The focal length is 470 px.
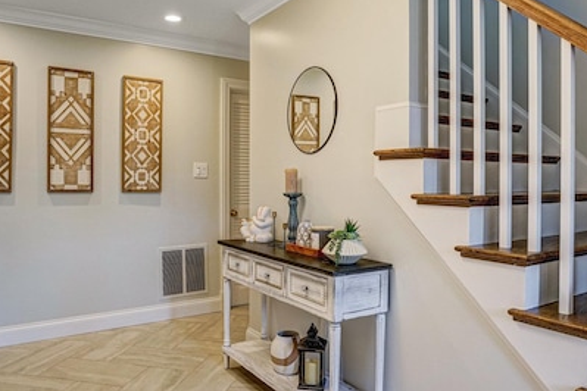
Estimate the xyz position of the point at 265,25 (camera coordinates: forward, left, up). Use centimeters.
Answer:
(312, 18, 112)

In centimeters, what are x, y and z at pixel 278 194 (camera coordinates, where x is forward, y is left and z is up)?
(307, 9, 1)

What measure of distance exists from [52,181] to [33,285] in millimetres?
776

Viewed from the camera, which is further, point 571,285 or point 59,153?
point 59,153

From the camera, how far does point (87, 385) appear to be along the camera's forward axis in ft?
9.18

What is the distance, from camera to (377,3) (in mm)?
2218

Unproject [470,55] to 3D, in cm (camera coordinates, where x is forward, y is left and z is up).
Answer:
(292, -110, 87)

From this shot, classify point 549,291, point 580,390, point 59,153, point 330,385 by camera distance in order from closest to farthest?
point 580,390 → point 549,291 → point 330,385 → point 59,153

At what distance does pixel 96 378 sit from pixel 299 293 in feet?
4.95

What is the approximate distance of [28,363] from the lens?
3109 mm

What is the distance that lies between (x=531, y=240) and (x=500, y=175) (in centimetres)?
26

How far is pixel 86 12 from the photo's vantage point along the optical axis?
3428 millimetres

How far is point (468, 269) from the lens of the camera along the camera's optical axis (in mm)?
1809

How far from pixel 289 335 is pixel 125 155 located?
2092mm

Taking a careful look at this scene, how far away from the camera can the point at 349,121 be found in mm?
2424

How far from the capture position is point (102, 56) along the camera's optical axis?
12.2 ft

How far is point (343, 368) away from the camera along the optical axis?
254 centimetres

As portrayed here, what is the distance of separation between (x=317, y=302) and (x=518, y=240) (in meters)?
0.91

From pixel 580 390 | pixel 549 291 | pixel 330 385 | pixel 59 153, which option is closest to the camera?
pixel 580 390

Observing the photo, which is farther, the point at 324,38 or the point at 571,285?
the point at 324,38

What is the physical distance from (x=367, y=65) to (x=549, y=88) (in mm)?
1045

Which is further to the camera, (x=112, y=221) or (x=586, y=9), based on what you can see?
(x=112, y=221)

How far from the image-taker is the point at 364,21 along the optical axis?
90.6 inches
